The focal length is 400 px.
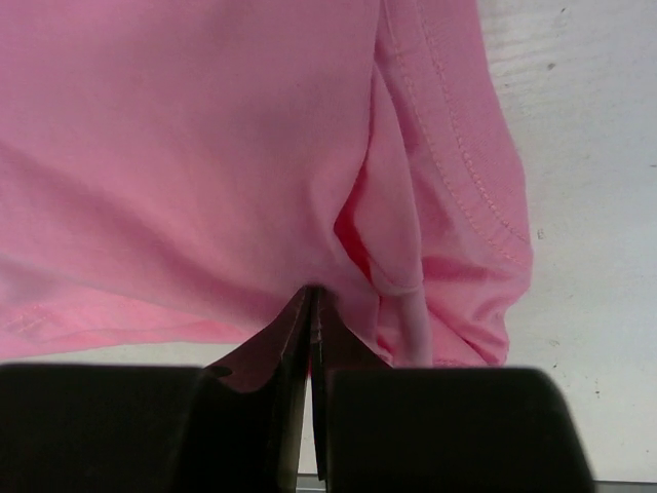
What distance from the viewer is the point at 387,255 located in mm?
128

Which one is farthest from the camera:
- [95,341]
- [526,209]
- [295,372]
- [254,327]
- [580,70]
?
[95,341]

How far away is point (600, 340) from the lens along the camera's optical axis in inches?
6.77

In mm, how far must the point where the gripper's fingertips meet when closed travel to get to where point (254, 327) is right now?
31

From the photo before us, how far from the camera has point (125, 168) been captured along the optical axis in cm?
12.8

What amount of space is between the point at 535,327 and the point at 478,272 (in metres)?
0.061

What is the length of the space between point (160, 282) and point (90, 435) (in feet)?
0.429

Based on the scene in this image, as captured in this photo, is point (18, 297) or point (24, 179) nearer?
point (24, 179)

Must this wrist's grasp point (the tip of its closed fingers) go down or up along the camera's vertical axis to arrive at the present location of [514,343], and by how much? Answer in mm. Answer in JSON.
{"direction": "down", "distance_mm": 24}

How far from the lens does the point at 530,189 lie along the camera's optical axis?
0.124 m

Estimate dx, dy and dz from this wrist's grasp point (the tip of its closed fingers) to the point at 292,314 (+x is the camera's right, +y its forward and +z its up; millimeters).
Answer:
(-4, -36, -1)

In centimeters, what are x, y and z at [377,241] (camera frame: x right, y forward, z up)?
(1.5, 12.7, 0.3)

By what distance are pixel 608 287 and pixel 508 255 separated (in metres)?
0.056

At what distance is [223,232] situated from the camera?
0.138m

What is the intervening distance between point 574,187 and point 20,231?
187mm

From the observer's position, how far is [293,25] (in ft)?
0.312

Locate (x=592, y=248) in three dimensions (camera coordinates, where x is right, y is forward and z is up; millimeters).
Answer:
(92, 138, 2)

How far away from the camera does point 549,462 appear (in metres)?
0.029

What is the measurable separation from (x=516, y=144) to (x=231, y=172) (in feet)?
0.277

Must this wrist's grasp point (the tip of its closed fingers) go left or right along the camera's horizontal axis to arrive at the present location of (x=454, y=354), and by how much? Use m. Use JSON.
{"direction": "right", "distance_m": 0.053}

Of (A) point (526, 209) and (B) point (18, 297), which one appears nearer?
(A) point (526, 209)

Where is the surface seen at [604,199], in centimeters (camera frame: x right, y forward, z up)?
(8.6, 12.4, 1.7)

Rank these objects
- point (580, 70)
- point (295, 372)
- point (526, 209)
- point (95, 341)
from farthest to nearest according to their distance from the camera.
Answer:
point (95, 341) > point (526, 209) > point (580, 70) > point (295, 372)

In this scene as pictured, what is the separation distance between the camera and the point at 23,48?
0.345 feet

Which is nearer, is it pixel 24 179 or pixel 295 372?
pixel 295 372

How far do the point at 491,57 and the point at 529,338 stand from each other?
4.89 inches

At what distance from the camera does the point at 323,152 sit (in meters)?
0.114
